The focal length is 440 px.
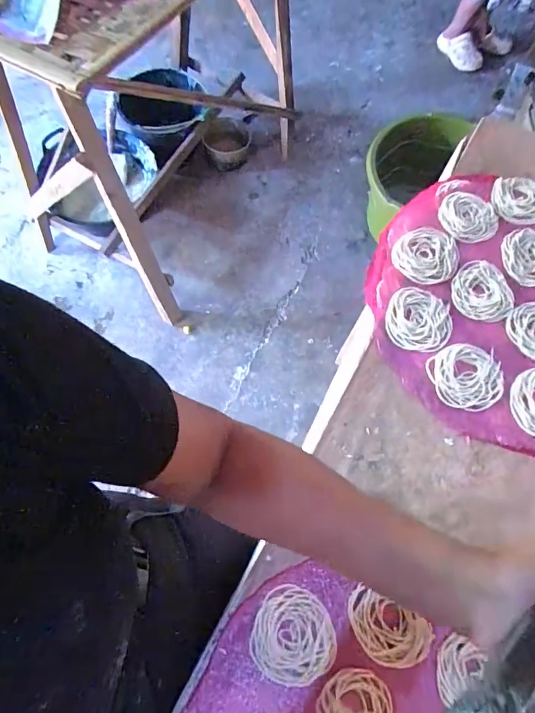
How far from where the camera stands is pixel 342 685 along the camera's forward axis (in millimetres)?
393

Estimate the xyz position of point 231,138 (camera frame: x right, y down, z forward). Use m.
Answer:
(-0.144, -0.868, 1.716)

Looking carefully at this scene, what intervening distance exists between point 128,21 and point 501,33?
206.0 centimetres

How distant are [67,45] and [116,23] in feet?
0.309

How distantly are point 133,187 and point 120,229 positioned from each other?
0.658m

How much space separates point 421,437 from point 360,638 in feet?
0.675

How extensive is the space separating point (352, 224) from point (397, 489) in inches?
57.48

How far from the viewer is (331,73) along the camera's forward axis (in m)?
2.103

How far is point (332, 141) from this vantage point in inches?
75.91

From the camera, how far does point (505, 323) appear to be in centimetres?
52.6

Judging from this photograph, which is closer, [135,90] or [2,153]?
[135,90]

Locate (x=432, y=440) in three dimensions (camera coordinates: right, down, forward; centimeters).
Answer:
(18.0, 9.1, 48.7)

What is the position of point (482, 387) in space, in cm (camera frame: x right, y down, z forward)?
(23.9, 3.3, 49.7)

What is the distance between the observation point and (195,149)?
1712mm

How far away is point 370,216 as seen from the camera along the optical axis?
64.52 inches

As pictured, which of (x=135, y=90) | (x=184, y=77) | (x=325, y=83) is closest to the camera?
(x=135, y=90)

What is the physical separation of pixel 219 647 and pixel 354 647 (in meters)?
0.124

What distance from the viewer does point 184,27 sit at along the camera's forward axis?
1.818m

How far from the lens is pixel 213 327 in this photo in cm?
155.1

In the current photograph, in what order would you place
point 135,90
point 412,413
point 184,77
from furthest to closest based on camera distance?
1. point 184,77
2. point 135,90
3. point 412,413

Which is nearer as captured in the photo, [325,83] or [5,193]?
[5,193]

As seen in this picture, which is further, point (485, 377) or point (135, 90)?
point (135, 90)

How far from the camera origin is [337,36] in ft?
7.314
